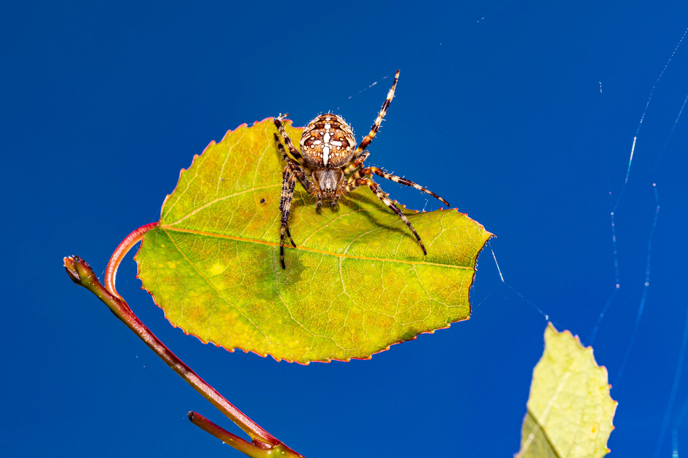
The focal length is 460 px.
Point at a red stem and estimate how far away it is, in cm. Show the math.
Pixel: (121, 256)
Edge pixels: (105, 288), (149, 222)
Span in pixels = sqrt((149 - 105)**2 + (288 - 222)**2) = 79 px
True span ~ 1.1 cm
Distance from the camera = focal length * true span / span in pixels = 460 * 1.1 / 79 = 6.4 cm
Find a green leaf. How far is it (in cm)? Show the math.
Pixel: (320, 277)
Edge pixels: (146, 233), (466, 291)
Span in pixels = sqrt((466 - 146)**2 + (291 - 233)**2) = 325 px
True span ~ 4.5 cm
Distance from the camera = focal length * true span / span in pixels = 460 * 4.5 / 325 = 6.4 cm
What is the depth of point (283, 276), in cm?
6.5
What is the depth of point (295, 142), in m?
0.08
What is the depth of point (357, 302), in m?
0.06
